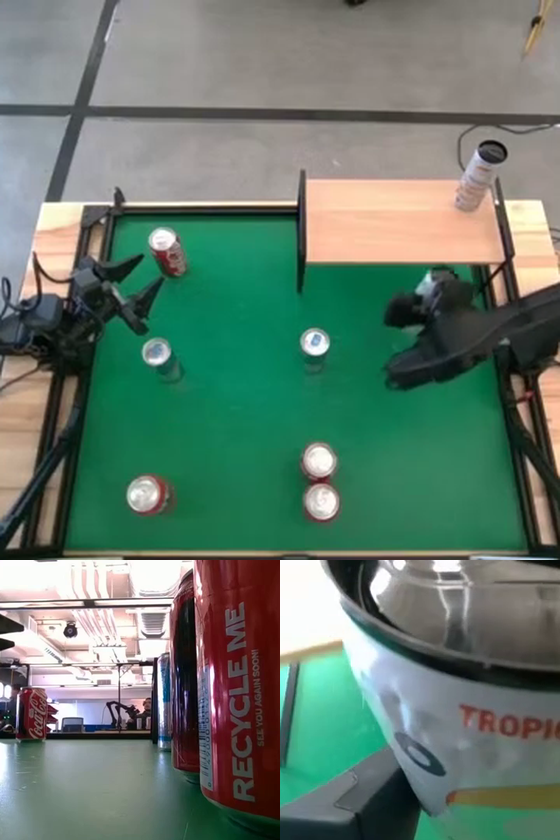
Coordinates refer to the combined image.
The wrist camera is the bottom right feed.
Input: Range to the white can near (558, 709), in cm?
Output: The white can near (558, 709) sits about 4.2 cm away.
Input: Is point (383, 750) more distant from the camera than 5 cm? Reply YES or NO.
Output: YES
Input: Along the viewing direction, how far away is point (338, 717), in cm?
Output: It's roughly 36.4 cm from the lens.
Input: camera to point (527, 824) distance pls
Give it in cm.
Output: 6.4 cm.
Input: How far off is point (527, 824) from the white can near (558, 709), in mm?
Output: That's roughly 32 mm.
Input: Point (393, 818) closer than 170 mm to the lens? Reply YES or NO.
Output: YES
